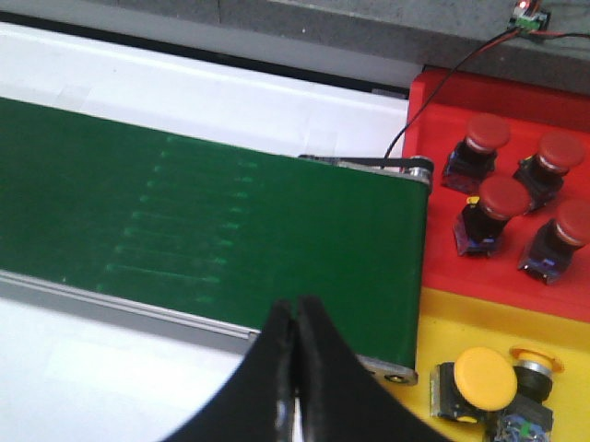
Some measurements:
**From where this photo was taken, how far away is the spot at x=381, y=261?**
Roughly 328 mm

**From where this photo was taken, how far away is the spot at x=212, y=250?**
Roughly 330 mm

**From where this photo was taken, how far away is the spot at x=482, y=227?**
Roughly 371 mm

